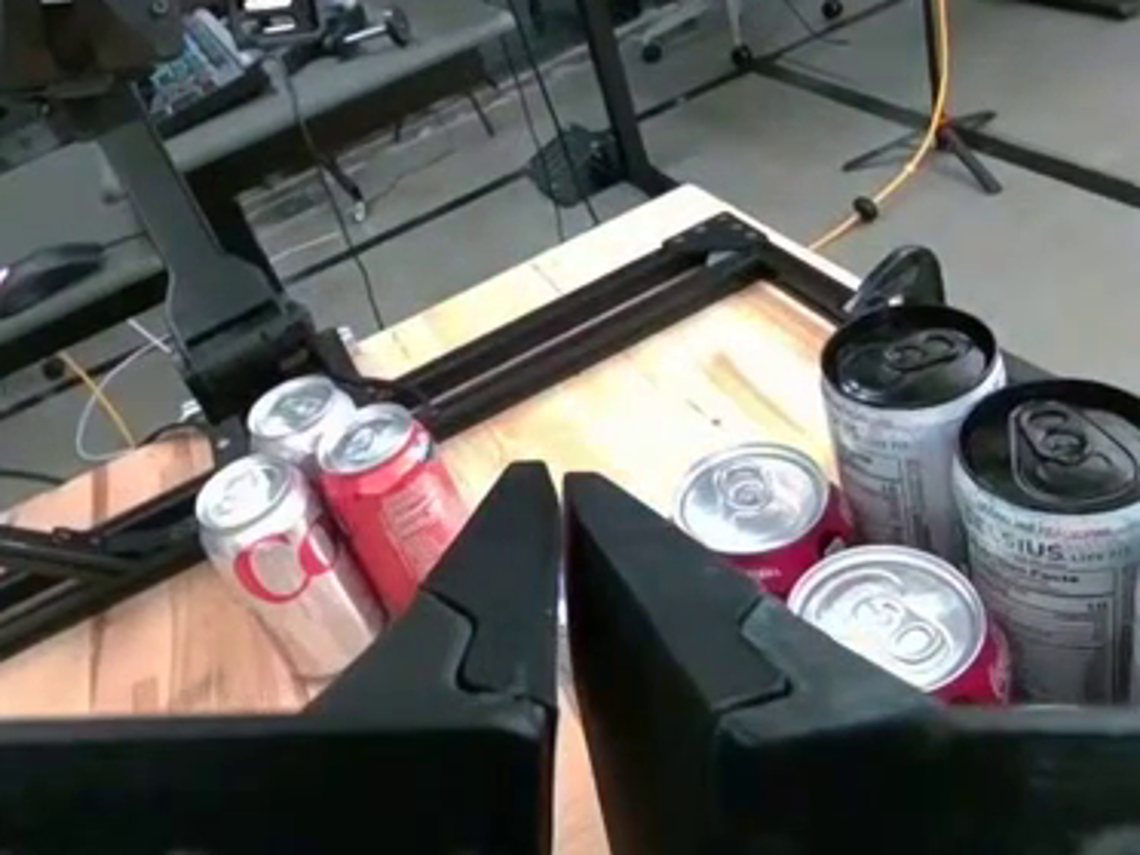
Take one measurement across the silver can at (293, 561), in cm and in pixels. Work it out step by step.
True size: about 5.8 cm
Opposite edges: (241, 596), (336, 533)
Apparent size = sqrt((336 - 241)^2 + (596 - 533)^2) = 114 px
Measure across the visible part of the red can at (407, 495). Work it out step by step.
True size: about 6.1 cm
Opposite edges: (345, 529), (448, 474)
Apparent size = sqrt((448 - 345)^2 + (529 - 474)^2) = 117 px
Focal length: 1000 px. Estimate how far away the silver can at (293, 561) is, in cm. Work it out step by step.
Depth = focal length * true size / apparent size = 1000 * 5.8 / 114 = 50.9 cm
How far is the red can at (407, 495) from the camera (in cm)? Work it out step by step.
Depth = focal length * true size / apparent size = 1000 * 6.1 / 117 = 52.1 cm
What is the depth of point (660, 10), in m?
3.684
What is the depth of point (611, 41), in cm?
278.9
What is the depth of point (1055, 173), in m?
2.323
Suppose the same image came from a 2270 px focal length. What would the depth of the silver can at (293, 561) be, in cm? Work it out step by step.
Depth = focal length * true size / apparent size = 2270 * 5.8 / 114 = 115.5 cm
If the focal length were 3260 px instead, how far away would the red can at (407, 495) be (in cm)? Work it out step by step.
Depth = focal length * true size / apparent size = 3260 * 6.1 / 117 = 170.0 cm
